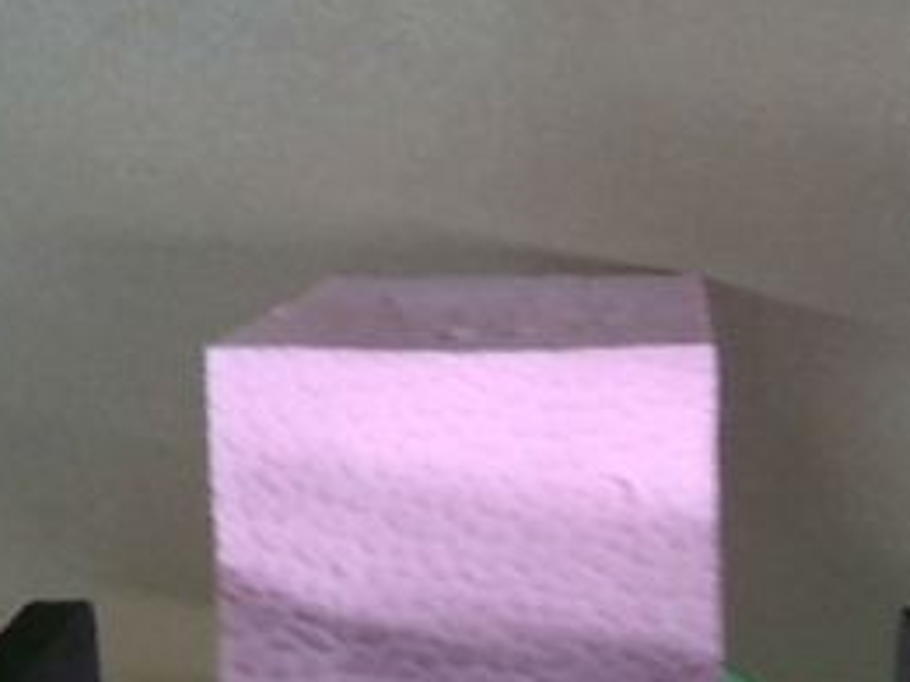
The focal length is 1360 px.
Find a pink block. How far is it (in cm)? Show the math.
Pixel: (467, 470)
Opposite edges: (218, 552), (715, 552)
Size in the image = 715 - 218 = 497 px
True size ≈ 5.9 cm
Depth = focal length × true size / size in the image = 1360 × 5.9 / 497 = 16.1 cm
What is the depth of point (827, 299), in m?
0.218
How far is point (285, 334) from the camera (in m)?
0.171
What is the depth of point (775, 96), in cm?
21.5
